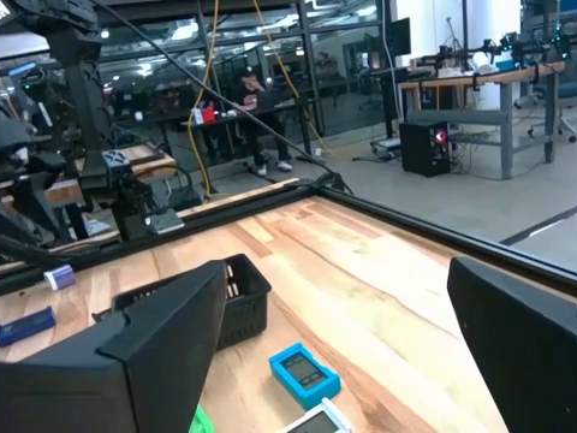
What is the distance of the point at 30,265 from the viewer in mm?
677

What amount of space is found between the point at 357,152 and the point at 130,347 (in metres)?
5.045

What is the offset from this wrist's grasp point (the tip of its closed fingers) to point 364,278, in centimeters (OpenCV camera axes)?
(7.9, 5.9, 37.8)

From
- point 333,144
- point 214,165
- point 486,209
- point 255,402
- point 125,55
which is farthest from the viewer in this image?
point 333,144

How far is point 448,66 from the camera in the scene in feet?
11.141

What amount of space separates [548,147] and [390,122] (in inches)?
63.73

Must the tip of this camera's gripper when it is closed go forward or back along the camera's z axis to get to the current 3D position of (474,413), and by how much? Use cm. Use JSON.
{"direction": "forward", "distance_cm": 16.9}

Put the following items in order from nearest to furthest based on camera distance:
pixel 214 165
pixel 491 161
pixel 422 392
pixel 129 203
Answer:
pixel 422 392
pixel 129 203
pixel 491 161
pixel 214 165

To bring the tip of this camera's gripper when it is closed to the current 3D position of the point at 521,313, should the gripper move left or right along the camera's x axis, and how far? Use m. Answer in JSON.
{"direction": "right", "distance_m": 0.029}

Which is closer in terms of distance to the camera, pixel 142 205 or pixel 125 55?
pixel 142 205

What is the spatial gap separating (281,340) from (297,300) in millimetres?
74

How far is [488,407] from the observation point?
279mm

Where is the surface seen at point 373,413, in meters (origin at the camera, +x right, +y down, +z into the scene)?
(0.065, 0.151, 0.296)

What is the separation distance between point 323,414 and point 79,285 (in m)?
0.500

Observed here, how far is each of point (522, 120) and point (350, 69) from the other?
6.534ft

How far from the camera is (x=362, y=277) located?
0.491 m

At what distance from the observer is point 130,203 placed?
0.695m

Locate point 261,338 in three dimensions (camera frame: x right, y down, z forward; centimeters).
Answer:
(-2.8, 12.7, 41.2)

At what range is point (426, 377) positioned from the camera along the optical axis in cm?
31.8

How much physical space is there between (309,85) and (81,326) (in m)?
4.338

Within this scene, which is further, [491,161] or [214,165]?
[214,165]

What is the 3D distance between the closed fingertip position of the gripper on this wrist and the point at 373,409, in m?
0.238

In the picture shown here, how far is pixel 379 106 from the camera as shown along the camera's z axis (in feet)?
15.684

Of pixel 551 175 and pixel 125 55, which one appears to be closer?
pixel 551 175

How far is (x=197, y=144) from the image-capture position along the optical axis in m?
4.578

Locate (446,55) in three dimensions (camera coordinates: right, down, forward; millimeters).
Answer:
(1367, -1387, 3283)

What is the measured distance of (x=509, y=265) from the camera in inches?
16.94
